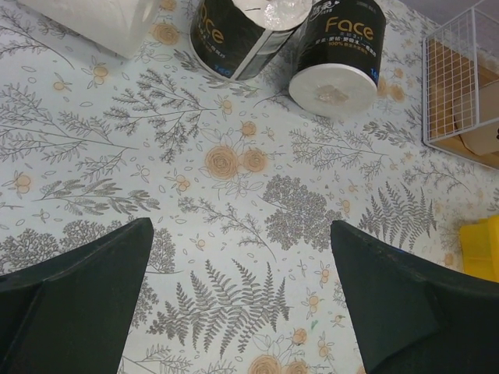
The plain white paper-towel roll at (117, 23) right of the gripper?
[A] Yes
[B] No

B

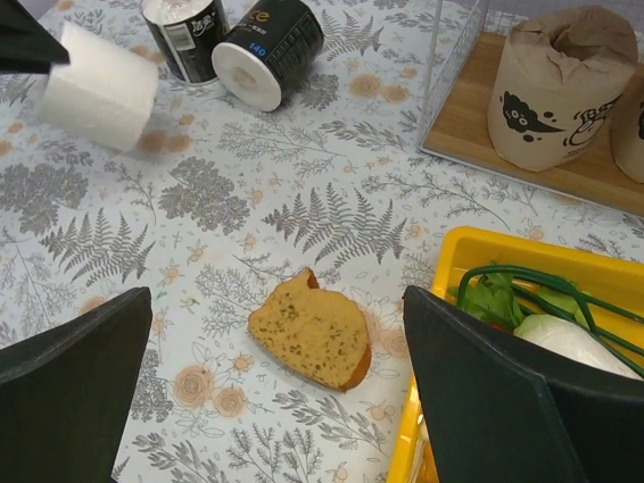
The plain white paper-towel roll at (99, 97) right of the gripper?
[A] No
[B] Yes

A

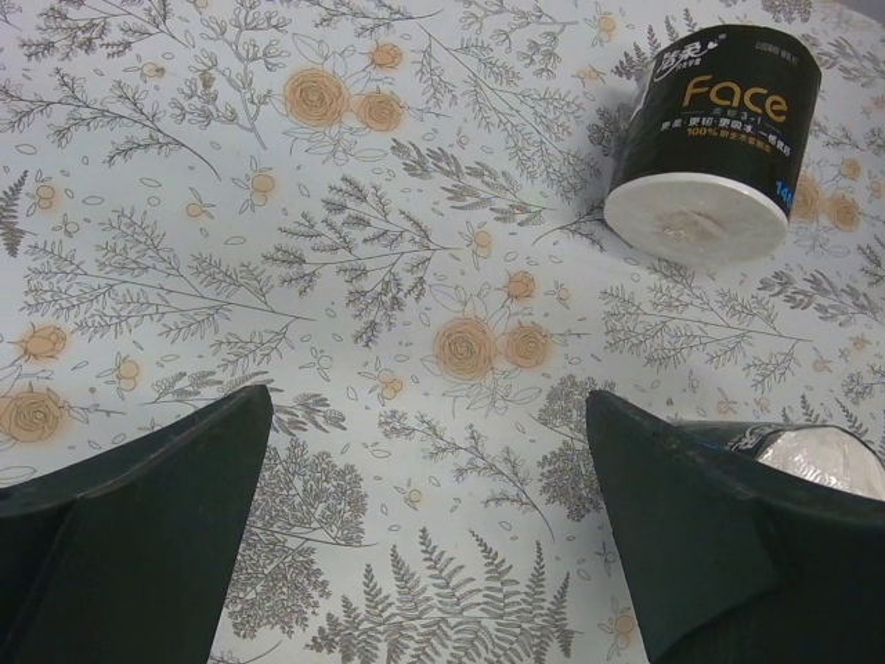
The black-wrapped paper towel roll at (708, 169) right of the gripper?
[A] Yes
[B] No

A

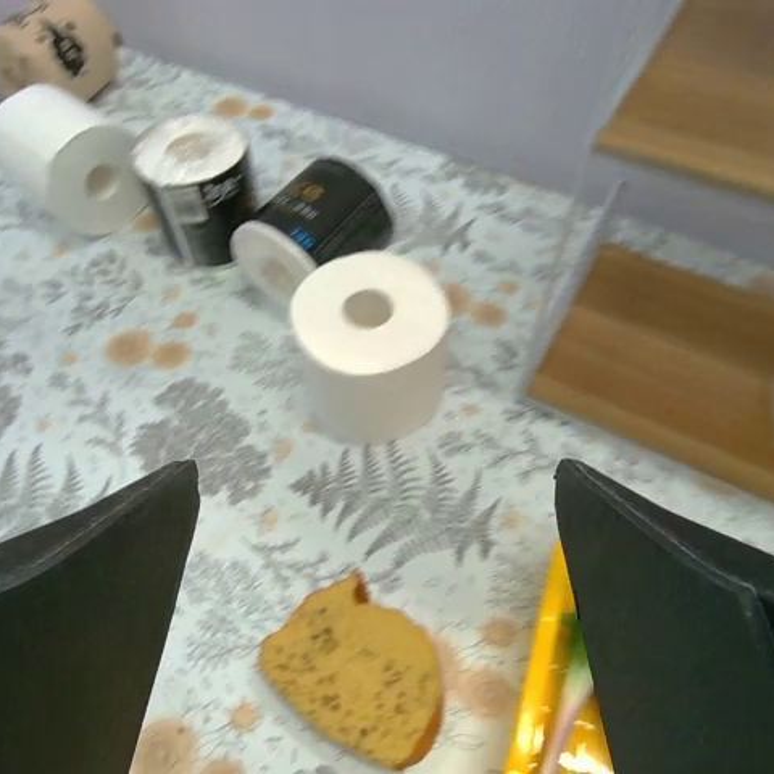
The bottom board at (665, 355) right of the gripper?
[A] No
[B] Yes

B

